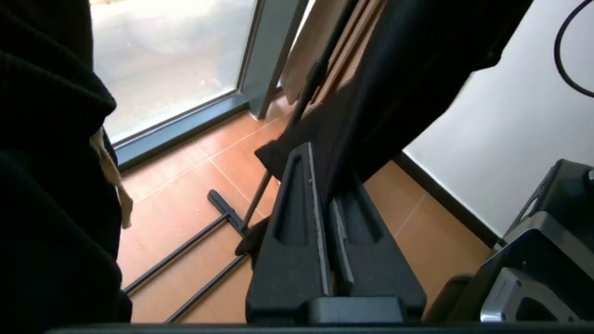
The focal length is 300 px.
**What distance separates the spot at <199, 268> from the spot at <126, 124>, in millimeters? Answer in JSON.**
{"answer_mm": 642}

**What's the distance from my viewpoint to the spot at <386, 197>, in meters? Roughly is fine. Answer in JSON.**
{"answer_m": 1.55}

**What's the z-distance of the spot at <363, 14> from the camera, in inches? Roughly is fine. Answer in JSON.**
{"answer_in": 47}

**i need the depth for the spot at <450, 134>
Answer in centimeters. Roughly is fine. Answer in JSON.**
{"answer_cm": 142}

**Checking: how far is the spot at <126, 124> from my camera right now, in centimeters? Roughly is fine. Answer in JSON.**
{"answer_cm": 119}

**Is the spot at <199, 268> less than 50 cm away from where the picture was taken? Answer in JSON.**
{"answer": false}

